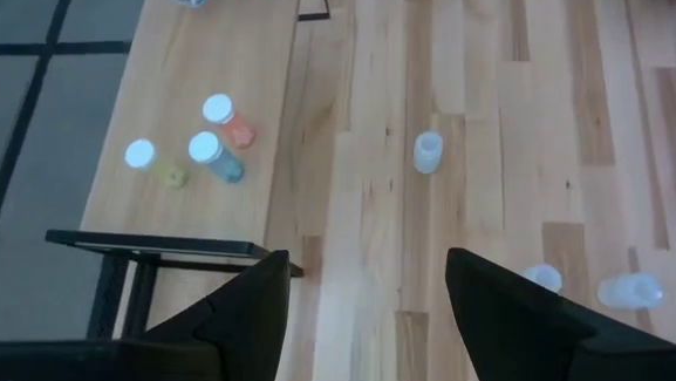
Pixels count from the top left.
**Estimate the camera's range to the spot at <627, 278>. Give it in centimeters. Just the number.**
38.0

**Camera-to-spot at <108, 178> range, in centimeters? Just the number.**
39.1

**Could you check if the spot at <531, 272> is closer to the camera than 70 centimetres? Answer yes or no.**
Yes.

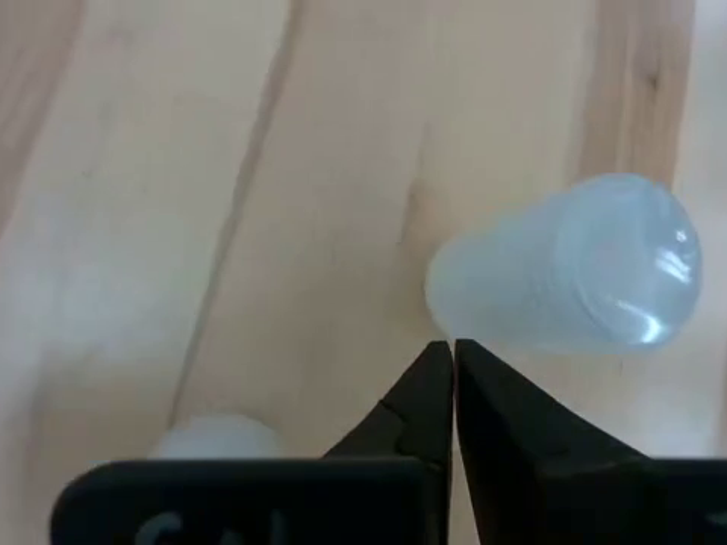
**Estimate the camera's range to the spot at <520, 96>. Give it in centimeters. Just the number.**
14.9

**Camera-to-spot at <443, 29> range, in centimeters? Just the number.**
14.5

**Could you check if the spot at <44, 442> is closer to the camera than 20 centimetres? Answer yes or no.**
Yes.

